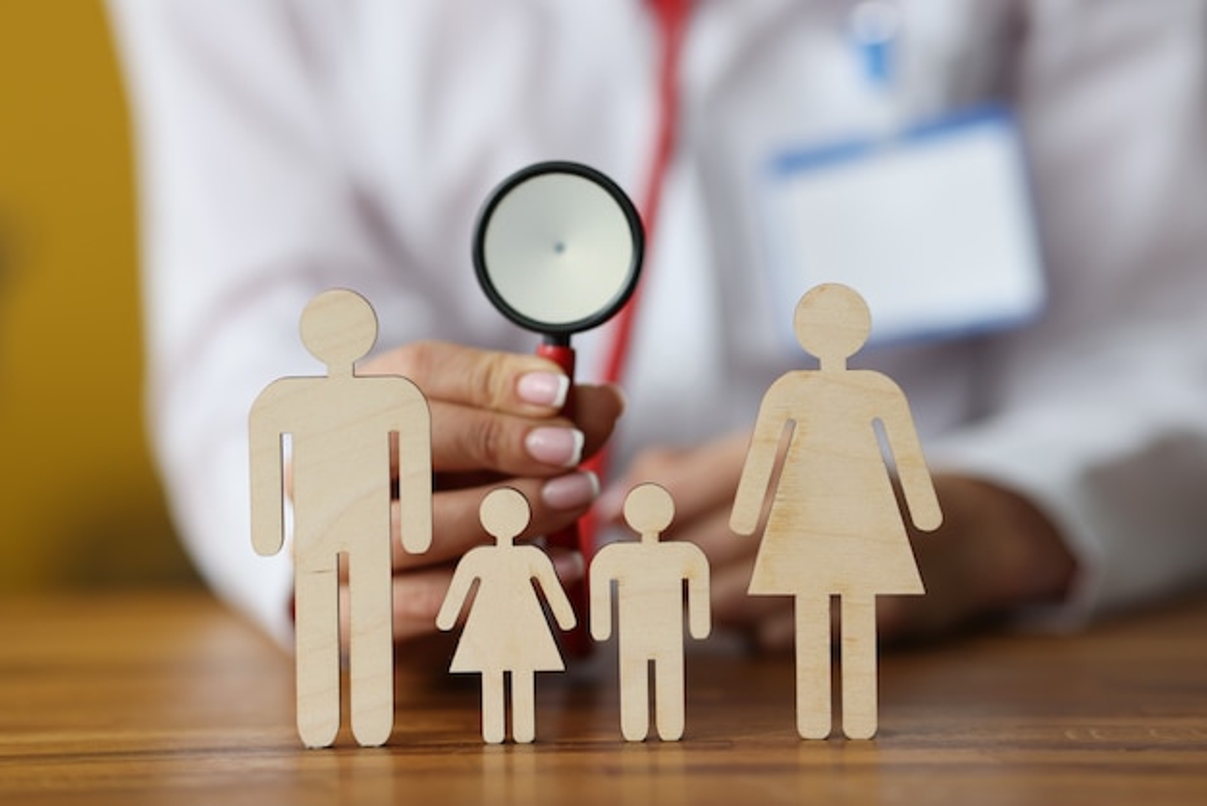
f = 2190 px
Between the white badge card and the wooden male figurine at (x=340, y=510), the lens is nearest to the wooden male figurine.
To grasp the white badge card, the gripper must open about 98 millimetres.
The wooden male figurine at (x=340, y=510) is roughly 40 millimetres across.
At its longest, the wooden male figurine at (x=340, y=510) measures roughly 101 millimetres.
